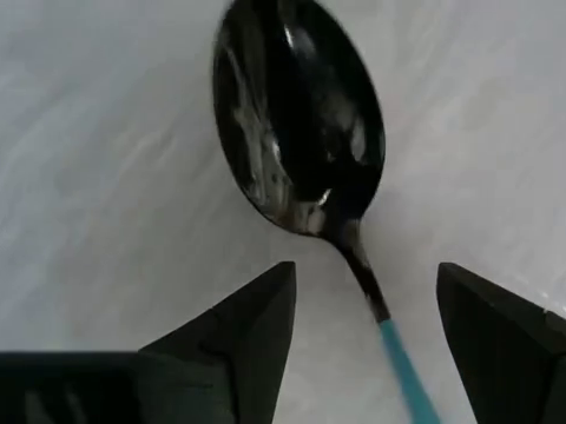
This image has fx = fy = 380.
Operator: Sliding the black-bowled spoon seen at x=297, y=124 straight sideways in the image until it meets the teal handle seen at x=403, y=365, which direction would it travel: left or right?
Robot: Right
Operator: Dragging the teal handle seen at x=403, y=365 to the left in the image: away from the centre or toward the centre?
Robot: Toward the centre
